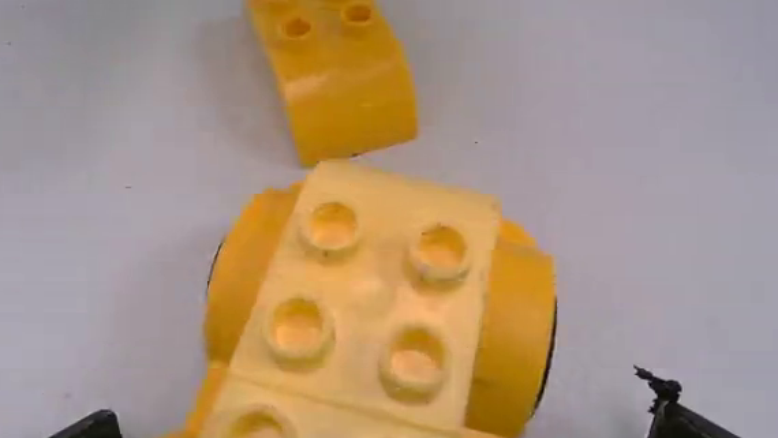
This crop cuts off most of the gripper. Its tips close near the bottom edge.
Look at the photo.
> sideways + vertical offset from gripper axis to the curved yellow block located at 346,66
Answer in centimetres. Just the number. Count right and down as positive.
(-0.9, -5.5)
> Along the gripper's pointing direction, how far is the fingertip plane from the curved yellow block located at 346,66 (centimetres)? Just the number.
6.1
